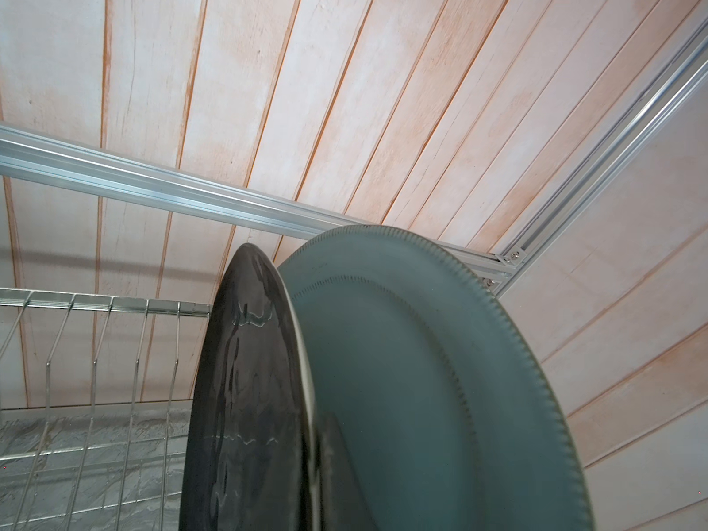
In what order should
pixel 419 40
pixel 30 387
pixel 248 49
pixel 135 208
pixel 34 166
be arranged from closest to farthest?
pixel 34 166 → pixel 248 49 → pixel 135 208 → pixel 419 40 → pixel 30 387

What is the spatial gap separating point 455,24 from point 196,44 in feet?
0.87

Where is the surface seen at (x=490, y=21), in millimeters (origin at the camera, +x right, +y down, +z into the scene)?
(143, -247, 343)

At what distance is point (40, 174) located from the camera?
20.5 centimetres

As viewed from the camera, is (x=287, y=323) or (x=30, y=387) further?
(x=30, y=387)

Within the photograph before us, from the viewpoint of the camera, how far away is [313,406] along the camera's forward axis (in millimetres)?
84

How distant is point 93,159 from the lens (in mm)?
224

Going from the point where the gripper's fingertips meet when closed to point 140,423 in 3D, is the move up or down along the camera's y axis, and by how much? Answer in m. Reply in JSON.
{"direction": "down", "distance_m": 0.183}

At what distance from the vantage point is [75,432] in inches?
14.51

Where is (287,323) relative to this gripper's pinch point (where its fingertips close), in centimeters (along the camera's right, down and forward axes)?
(-0.8, -3.0, 0.7)

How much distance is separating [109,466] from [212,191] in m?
0.39

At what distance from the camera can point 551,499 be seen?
0.304ft

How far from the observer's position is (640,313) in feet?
1.58

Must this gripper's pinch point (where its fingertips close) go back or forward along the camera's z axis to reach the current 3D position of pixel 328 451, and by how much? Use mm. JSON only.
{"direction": "back", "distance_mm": 19}

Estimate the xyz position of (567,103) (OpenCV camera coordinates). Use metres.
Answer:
(0.281, -0.205, 0.446)

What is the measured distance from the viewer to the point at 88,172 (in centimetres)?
22.0

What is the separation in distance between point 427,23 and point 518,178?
0.27 meters

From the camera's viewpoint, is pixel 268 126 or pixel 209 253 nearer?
pixel 268 126

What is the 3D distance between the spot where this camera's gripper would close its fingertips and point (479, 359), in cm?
6.6

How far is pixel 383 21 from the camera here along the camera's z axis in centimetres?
30.0

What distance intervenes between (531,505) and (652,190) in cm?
55.3

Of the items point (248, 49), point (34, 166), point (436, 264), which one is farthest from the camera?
point (248, 49)

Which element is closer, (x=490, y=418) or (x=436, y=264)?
(x=490, y=418)

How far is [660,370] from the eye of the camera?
46.0 centimetres

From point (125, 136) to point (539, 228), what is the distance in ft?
2.00

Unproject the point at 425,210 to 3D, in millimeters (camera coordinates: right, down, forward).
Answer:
(102, -78, 469)

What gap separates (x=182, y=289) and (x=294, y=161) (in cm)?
22.3
